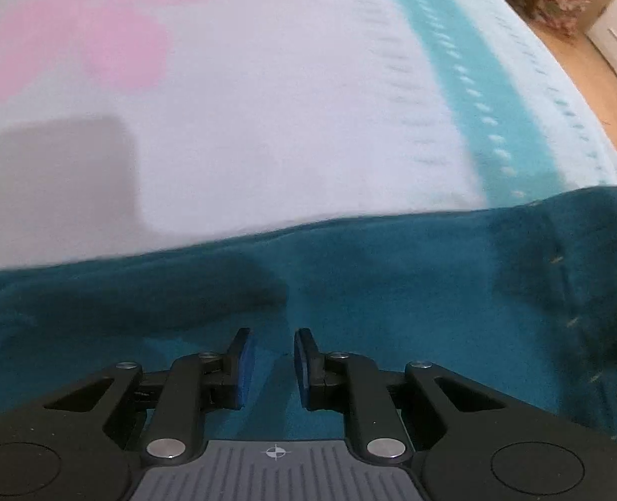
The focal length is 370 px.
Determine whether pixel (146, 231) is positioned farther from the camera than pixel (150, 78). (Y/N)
N
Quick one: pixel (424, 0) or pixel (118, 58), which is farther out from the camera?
pixel (424, 0)
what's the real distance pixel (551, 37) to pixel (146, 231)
2.097 m
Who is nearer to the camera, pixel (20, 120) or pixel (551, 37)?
pixel (20, 120)
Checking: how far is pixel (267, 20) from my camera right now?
0.275 m
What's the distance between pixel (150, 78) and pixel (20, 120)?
0.096 m
